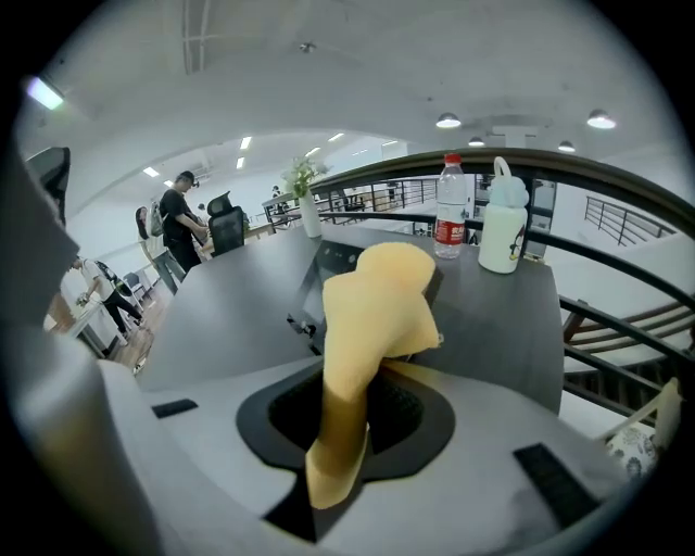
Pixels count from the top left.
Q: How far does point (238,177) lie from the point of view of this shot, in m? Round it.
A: 4.45 m
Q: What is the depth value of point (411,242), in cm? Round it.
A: 47 cm
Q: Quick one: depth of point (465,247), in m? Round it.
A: 0.38 m
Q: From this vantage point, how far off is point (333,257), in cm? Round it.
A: 19 cm
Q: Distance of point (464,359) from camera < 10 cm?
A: No
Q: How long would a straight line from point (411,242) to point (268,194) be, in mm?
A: 6159 mm
